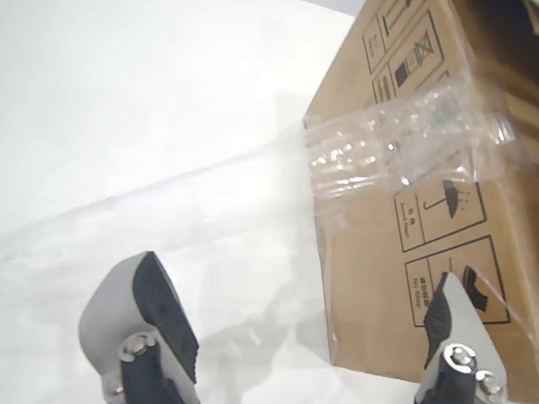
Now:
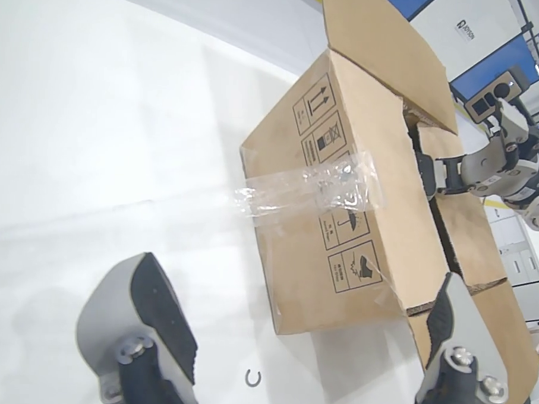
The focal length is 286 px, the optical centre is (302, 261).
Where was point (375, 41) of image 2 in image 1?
out of view
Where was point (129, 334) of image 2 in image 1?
moved
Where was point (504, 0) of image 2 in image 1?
out of view
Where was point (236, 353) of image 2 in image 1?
[287, 389]
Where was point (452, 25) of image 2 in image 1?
out of view
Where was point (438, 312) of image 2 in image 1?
on the gripper
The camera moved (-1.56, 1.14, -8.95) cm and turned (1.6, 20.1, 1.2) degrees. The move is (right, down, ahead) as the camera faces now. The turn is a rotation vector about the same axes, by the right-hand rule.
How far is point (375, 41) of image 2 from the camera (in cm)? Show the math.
In image 1: out of view, so can't triangulate
Estimated depth ≈ 28.9 cm
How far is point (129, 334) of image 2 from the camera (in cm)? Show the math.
In image 1: it moved, so can't triangulate
Estimated depth ≈ 8.4 cm
